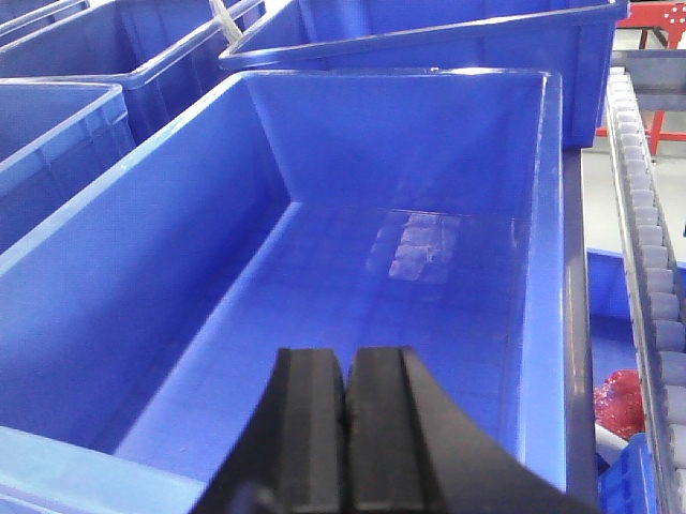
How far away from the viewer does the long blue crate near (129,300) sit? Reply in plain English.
In camera coordinates, the long blue crate near (129,300) has a depth of 45.8 centimeters.
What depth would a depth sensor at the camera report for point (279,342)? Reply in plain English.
Point (279,342) appears at a camera distance of 49.6 centimeters.
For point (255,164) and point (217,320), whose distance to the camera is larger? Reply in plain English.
Ranking point (255,164) and point (217,320) by depth, the farther comes out as point (255,164).
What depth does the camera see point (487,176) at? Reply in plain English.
The estimated depth of point (487,176) from the camera is 58.5 centimeters.
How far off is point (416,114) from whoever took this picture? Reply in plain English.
Point (416,114) lies at roughly 57.1 centimeters from the camera.
